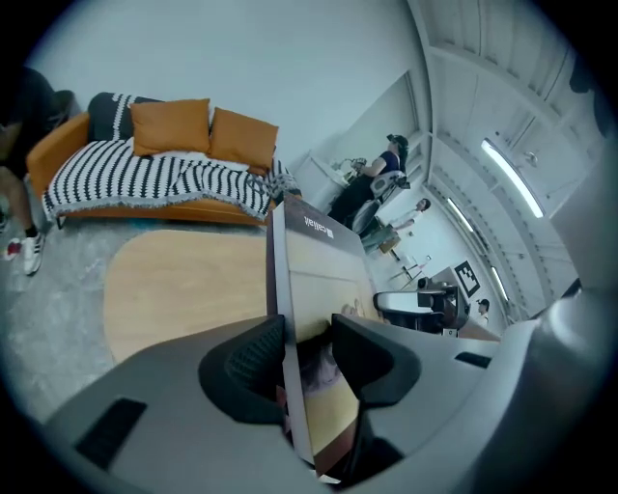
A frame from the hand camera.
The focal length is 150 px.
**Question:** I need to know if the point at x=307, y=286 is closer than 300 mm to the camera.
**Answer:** yes

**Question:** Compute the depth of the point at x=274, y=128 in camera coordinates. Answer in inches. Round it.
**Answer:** Looks like 43 in.

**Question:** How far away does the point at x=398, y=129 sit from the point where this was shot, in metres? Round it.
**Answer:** I'd say 1.98 m.

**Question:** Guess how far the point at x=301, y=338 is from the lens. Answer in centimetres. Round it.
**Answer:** Roughly 9 cm.

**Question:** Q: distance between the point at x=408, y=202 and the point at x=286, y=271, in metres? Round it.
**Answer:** Around 6.01 m, point to point.

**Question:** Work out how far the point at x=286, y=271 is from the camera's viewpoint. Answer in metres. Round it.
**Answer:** Maybe 0.11 m.

